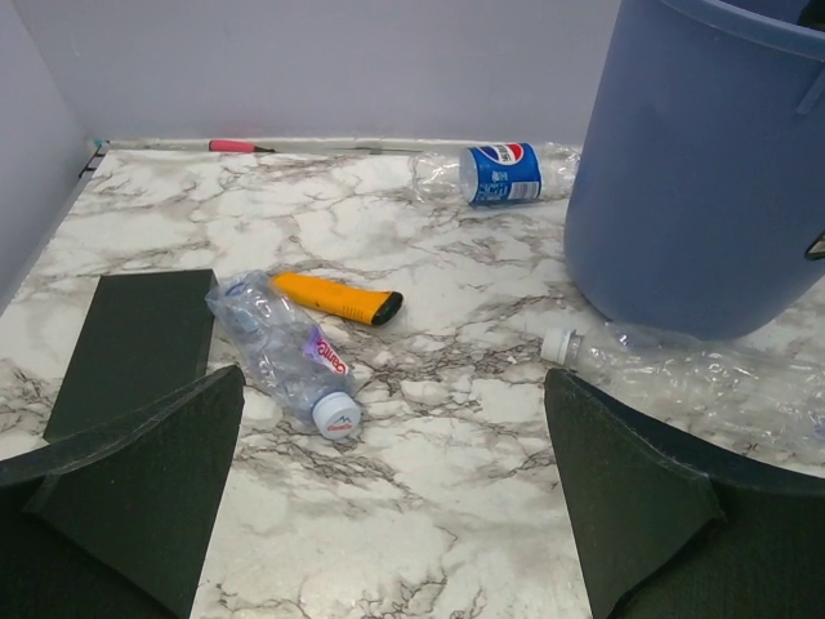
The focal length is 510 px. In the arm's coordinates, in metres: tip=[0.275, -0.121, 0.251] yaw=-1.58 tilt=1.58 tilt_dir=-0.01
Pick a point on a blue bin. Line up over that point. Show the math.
Blue bin: at (694, 228)
Spot straight below the gripper: (387, 581)
Error right in the image ≈ 0.197 m
Error up in the image ≈ 0.180 m
Image right, in the arm's axes = (cos(yaw), sin(yaw)) = (cos(-1.58), sin(-1.58)) = (-0.009, -1.000)
Image up, in the arm's axes = (-sin(yaw), cos(yaw)) = (1.000, -0.009)
Move = error right · image right + error up · image up = 0.197 · (-0.009, -1.000) + 0.180 · (1.000, -0.009) = (0.178, -0.199) m
Goal = tip + move = (0.275, -0.121) + (0.178, -0.199) = (0.453, -0.320) m
Length of the move = √(0.178² + (-0.199)²) = 0.267 m
Lined up before moving (within 0.02 m)? 0.267 ≥ 0.02, so no
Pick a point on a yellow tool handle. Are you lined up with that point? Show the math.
Yellow tool handle: at (362, 306)
Spot straight below the gripper: (387, 581)
Error right in the image ≈ -0.029 m
Error up in the image ≈ 0.215 m
Image right, in the arm's axes = (cos(yaw), sin(yaw)) = (cos(-1.58), sin(-1.58)) = (-0.009, -1.000)
Image up, in the arm's axes = (-sin(yaw), cos(yaw)) = (1.000, -0.009)
Move = error right · image right + error up · image up = -0.029 · (-0.009, -1.000) + 0.215 · (1.000, -0.009) = (0.215, 0.027) m
Goal = tip + move = (0.275, -0.121) + (0.215, 0.027) = (0.490, -0.094) m
Length of the move = √(0.215² + 0.027²) = 0.217 m
Lined up (within 0.02 m)? 0.217 ≥ 0.02, so no
